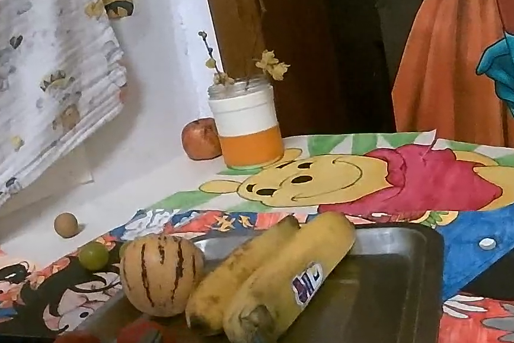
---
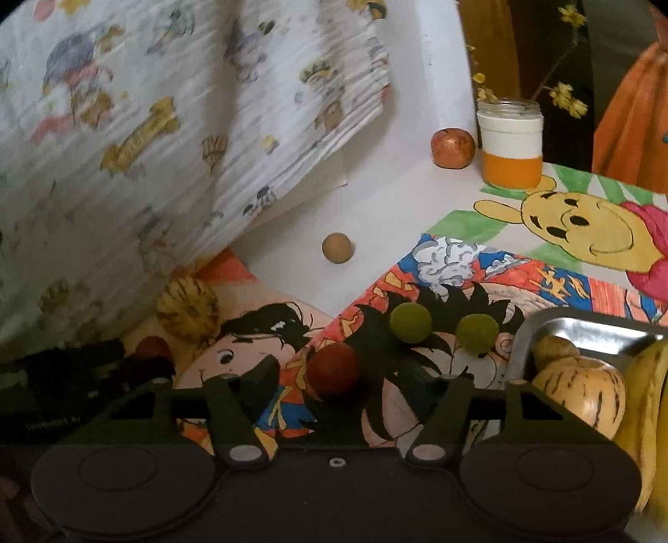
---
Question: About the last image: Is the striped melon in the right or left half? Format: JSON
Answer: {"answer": "right"}

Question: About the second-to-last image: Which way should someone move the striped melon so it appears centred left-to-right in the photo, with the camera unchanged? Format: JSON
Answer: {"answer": "right"}

